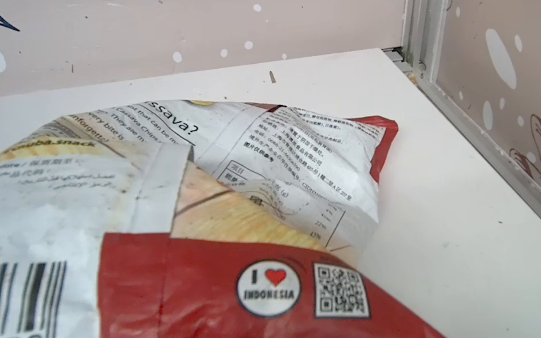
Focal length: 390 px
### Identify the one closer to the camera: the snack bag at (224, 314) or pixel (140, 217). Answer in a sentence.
It looks like the snack bag at (224, 314) is nearer.

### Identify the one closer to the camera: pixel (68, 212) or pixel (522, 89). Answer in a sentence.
It looks like pixel (68, 212) is nearer.

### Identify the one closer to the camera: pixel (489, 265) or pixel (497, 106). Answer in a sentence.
It looks like pixel (489, 265) is nearer.

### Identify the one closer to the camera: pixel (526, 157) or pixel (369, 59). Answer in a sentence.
It looks like pixel (526, 157) is nearer.

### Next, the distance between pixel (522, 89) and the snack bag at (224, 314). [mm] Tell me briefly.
333 mm or so.

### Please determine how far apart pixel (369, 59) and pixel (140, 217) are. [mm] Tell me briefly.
About 370 mm apart.

